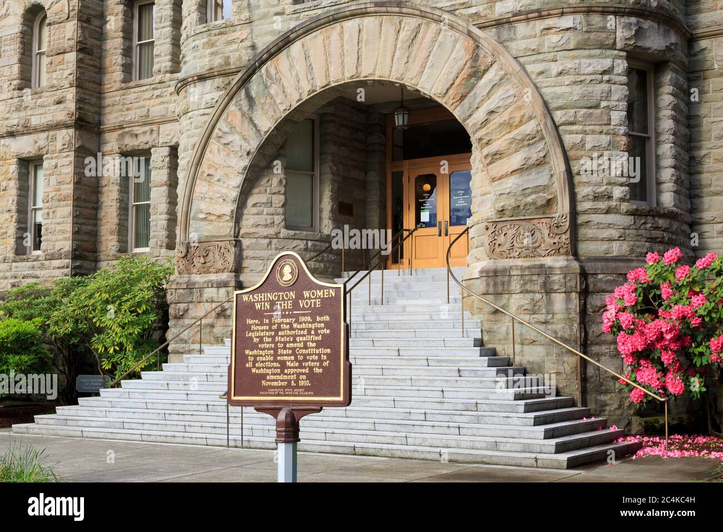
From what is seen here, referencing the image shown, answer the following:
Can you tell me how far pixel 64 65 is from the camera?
20.1 m

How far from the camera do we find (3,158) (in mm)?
20922

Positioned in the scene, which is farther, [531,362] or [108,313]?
[108,313]

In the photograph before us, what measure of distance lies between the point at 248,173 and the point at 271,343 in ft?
28.2

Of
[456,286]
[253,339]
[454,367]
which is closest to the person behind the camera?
[253,339]

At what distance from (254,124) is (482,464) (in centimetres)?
808

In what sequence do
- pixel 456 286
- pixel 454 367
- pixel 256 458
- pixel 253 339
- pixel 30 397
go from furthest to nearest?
pixel 30 397 > pixel 456 286 > pixel 454 367 > pixel 256 458 > pixel 253 339

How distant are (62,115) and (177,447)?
11.4m

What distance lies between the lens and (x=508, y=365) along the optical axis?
12391mm

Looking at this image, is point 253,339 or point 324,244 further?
point 324,244

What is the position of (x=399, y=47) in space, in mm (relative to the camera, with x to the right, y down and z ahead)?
(606, -3523, 14047)

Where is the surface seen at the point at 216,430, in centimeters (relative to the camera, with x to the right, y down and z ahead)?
(-198, 224, 1184)

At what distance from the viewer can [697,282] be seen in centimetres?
1142

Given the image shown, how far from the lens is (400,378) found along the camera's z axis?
39.3 feet

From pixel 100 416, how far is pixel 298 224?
502 cm

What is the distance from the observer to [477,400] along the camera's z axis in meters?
10.9

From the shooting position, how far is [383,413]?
36.8 feet

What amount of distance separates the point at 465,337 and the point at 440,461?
3.18m

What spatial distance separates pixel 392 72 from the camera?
556 inches

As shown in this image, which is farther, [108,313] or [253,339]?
[108,313]

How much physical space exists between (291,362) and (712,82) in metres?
9.79

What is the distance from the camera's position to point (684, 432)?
12.6 m

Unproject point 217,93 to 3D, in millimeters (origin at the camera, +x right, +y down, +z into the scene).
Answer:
(-2619, -3136, 15859)
